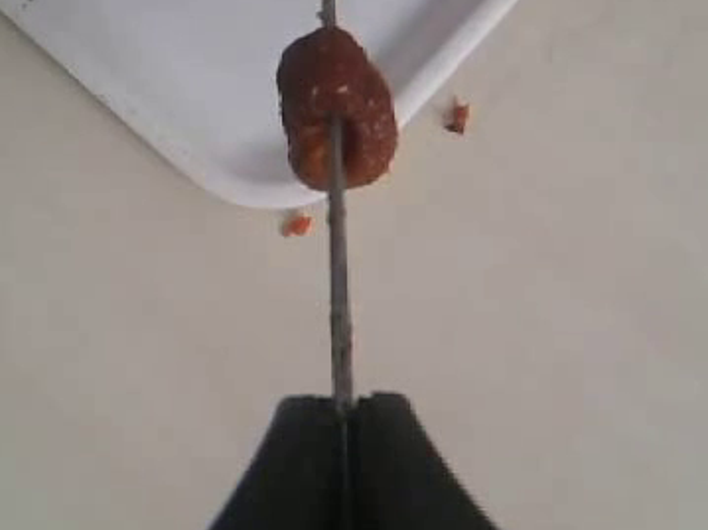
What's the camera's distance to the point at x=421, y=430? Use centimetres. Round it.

I'd say 11 cm.

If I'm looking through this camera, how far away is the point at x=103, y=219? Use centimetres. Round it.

Estimated at 25 cm.

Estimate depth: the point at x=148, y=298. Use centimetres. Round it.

I'd estimate 25 cm.

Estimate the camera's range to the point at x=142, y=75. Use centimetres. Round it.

Maybe 25 cm.

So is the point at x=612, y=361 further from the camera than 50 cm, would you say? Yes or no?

No

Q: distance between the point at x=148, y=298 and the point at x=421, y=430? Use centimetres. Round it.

Around 15 cm.

